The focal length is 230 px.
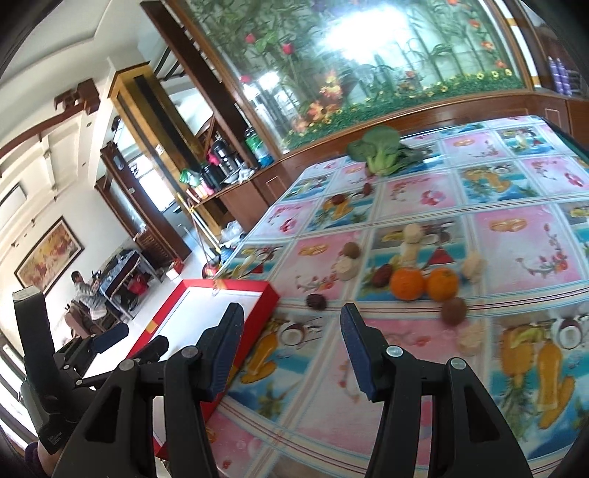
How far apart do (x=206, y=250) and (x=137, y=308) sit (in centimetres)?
187.8

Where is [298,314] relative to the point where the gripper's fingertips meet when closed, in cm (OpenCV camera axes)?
(0.6, 4.2, 13.3)

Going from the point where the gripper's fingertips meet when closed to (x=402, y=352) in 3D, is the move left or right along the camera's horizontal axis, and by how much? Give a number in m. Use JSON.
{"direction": "right", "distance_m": 0.041}

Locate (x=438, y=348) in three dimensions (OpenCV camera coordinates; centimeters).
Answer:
(11.9, 8.1, 14.3)

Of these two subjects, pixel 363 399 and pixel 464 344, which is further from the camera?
pixel 363 399

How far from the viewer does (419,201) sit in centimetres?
30.1

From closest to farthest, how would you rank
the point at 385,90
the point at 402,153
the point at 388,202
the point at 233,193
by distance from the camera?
the point at 388,202 < the point at 402,153 < the point at 385,90 < the point at 233,193

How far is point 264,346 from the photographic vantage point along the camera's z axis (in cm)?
24.6

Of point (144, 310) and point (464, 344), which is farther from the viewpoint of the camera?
point (144, 310)

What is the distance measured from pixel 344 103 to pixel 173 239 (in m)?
3.285

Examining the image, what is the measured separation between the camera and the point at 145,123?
1.593 meters

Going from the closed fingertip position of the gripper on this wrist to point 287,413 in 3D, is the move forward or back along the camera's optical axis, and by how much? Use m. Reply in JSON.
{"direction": "forward", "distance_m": 0.034}

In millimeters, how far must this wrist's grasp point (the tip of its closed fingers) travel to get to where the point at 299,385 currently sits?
106

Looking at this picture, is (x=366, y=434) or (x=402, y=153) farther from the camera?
(x=402, y=153)

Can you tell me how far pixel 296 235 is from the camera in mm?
422

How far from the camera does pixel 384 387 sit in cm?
6.1

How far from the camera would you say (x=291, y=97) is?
1216mm

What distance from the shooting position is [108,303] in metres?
2.625

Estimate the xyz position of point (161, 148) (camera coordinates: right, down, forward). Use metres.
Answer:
(-1.238, -0.955, 1.746)

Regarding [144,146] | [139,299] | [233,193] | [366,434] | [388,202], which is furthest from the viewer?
[139,299]

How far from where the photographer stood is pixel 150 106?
62.81 inches

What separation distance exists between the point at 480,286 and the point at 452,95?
1.242 meters

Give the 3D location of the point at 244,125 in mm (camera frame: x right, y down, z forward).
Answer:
(-359, -939, 1523)

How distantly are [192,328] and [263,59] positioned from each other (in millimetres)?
1547

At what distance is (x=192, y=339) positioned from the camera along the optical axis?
30.4cm

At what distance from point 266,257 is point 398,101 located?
119.2 cm

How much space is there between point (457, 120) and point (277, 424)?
1375 millimetres
